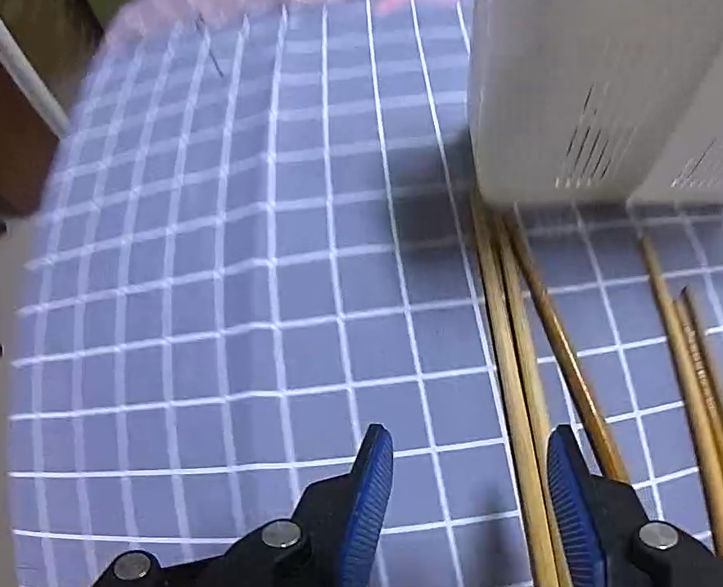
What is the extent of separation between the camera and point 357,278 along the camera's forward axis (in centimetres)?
20.3

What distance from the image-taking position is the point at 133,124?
0.262 m

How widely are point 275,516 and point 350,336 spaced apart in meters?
0.074

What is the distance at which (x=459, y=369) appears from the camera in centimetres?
18.3

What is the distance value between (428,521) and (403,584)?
0.084 feet

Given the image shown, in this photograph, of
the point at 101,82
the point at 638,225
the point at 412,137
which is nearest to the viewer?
the point at 638,225

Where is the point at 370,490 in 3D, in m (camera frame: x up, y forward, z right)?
(-0.041, 0.101, 0.001)

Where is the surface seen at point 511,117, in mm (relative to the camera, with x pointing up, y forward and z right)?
(58, 151, 46)

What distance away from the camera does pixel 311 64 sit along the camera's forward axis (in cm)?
25.8

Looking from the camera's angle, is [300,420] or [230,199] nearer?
[300,420]

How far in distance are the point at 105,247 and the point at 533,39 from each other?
212 mm

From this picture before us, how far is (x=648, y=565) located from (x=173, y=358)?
18.8 centimetres

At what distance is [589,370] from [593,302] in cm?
2.9

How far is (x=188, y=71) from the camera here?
273 millimetres

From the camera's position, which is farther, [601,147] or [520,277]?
[520,277]

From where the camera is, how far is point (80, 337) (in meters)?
0.214

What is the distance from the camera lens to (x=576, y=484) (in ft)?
0.290

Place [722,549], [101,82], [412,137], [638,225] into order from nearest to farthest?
[722,549] → [638,225] → [412,137] → [101,82]

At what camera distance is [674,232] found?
7.54 inches

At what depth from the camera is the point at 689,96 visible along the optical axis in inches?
5.09

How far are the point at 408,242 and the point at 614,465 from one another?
120mm

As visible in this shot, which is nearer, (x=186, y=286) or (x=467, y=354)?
(x=467, y=354)

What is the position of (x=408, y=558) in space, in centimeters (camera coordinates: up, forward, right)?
(-9.3, 16.0, 1.3)
